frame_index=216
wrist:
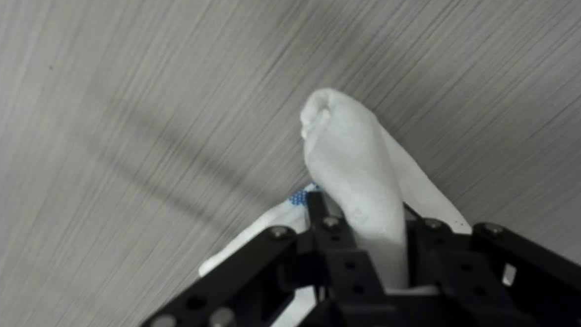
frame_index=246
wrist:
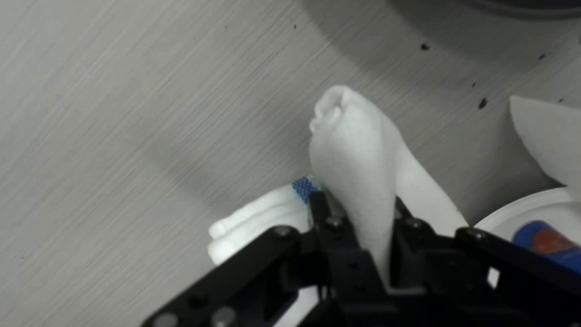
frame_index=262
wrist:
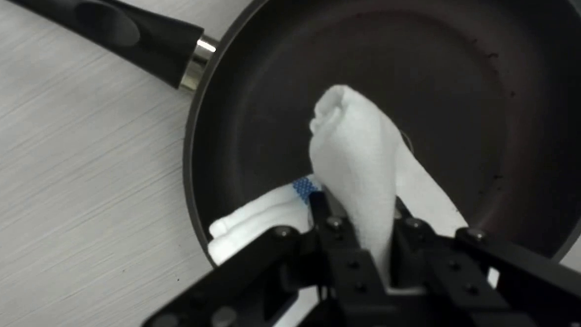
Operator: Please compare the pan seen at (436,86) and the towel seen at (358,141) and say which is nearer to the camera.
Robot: The towel
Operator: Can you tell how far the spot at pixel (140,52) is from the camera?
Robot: Around 21.5 centimeters
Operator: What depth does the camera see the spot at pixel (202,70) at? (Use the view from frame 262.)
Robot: Around 23.6 centimeters
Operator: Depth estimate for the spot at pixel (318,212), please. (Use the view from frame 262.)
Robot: Around 14.4 centimeters
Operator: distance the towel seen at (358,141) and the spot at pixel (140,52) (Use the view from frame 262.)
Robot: Around 15.0 centimeters
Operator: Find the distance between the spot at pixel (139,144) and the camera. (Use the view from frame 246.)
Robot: Around 29.1 centimeters
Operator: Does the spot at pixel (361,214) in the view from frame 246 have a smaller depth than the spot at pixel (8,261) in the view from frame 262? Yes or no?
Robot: Yes
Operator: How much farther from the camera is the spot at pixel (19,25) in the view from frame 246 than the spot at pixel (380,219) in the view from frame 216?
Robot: 11.9 centimeters
